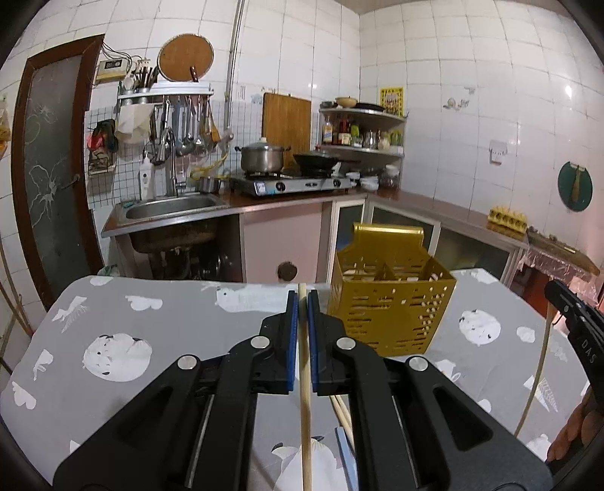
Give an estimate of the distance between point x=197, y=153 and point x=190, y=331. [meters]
1.27
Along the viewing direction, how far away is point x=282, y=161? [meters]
1.28
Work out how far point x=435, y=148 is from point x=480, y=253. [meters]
0.98
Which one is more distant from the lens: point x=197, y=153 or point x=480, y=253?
point x=197, y=153
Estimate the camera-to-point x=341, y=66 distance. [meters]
1.74
